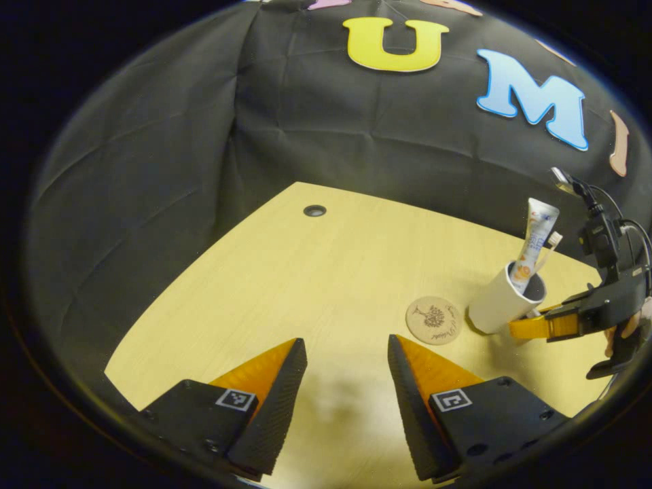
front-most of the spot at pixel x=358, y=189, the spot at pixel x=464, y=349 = The spot at pixel x=464, y=349.
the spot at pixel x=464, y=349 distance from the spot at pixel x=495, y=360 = 0.067 meters.
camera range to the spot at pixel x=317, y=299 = 0.330 meters.
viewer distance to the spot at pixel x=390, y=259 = 0.411 meters.
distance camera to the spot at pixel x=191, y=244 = 0.812 meters.
